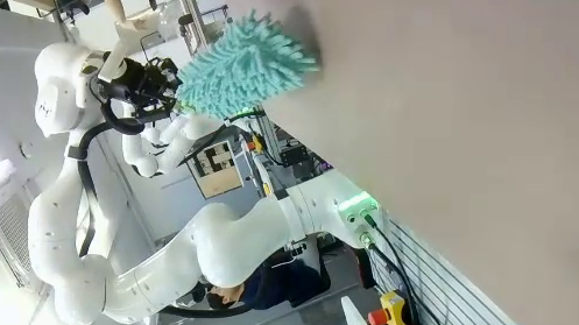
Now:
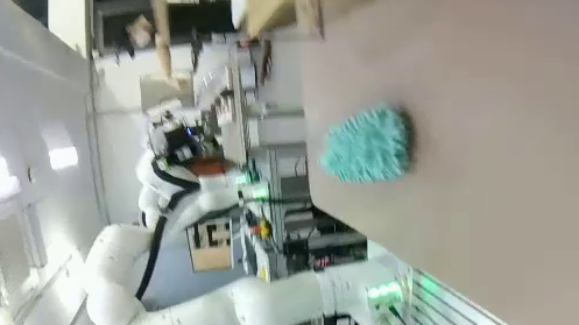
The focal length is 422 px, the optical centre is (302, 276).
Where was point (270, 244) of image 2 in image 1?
[267, 156]
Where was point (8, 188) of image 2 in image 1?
[1, 172]
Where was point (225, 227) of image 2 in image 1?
[224, 149]
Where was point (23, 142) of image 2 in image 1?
[7, 122]
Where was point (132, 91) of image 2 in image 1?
[109, 37]
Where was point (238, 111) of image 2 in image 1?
[200, 32]
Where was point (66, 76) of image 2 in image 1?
[37, 44]
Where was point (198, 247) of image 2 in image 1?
[202, 175]
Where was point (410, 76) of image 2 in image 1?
out of view
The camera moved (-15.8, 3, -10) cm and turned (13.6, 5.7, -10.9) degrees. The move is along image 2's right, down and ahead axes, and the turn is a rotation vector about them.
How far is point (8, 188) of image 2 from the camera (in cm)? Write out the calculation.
In image 1: (1, 172)
Lens distortion: too large to triangulate
Depth ≈ 251.3 cm
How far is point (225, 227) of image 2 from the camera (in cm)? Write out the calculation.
In image 1: (224, 149)
Lens distortion: too large to triangulate
Depth ≈ 305.2 cm
